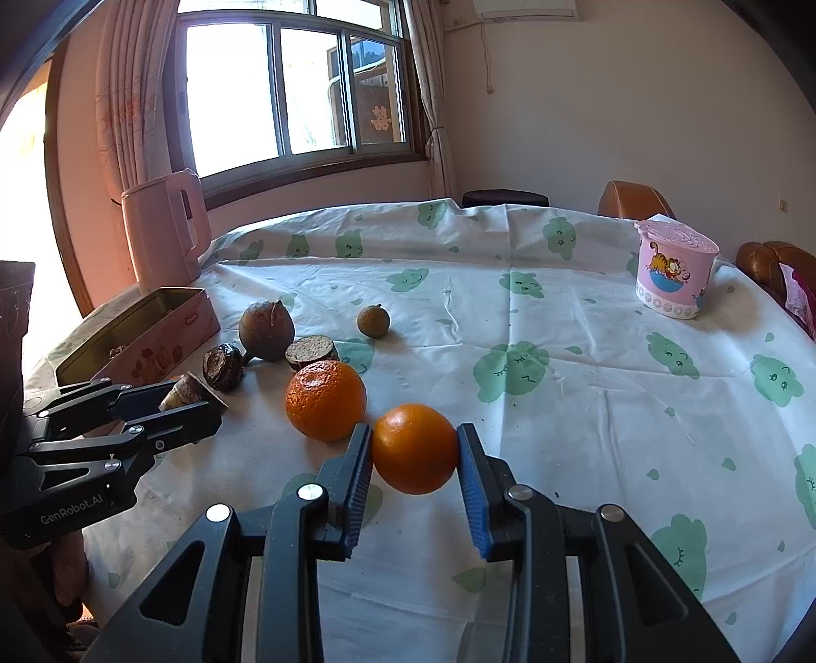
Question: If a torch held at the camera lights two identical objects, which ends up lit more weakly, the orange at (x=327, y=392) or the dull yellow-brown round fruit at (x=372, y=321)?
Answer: the dull yellow-brown round fruit

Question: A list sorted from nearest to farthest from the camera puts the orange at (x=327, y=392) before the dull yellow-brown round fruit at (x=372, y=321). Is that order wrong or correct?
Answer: correct

